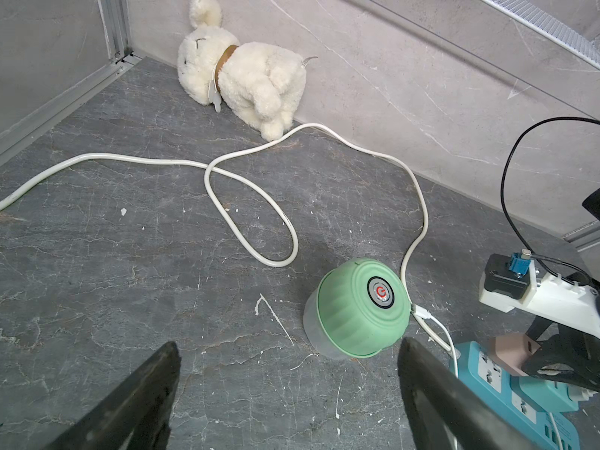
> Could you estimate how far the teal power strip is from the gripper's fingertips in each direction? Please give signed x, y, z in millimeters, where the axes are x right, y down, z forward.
(246, 143, 227)
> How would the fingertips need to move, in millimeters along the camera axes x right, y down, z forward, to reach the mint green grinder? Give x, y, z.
(60, 32, 133)
